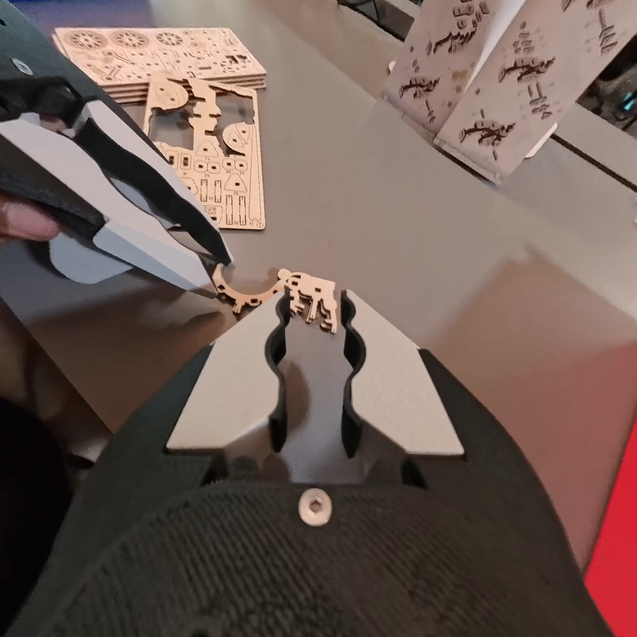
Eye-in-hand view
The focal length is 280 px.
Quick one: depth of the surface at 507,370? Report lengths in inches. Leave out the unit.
7.9
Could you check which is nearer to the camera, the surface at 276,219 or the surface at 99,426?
surface at 99,426
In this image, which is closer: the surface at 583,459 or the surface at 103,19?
surface at 583,459
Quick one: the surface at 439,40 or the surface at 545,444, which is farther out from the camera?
surface at 439,40
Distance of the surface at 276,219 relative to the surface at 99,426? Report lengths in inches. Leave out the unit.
6.9
